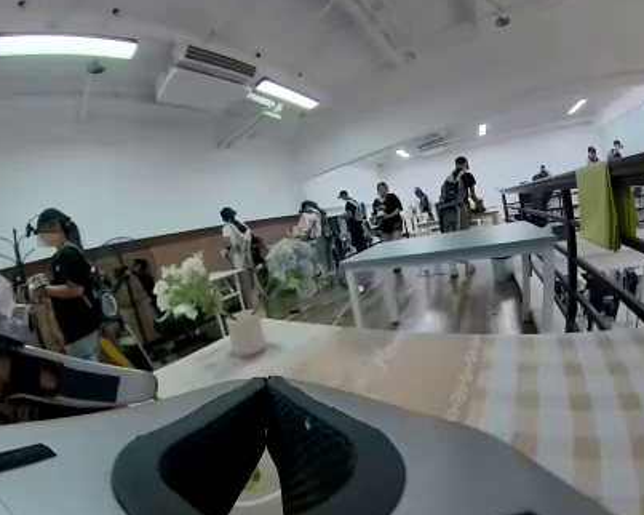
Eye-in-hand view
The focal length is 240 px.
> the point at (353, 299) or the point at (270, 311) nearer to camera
The point at (353, 299)
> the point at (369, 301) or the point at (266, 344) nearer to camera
The point at (266, 344)
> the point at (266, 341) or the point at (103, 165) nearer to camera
The point at (266, 341)
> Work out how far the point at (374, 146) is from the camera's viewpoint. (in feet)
Approximately 9.7 feet
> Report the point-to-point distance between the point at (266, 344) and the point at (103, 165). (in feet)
Approximately 7.4 feet
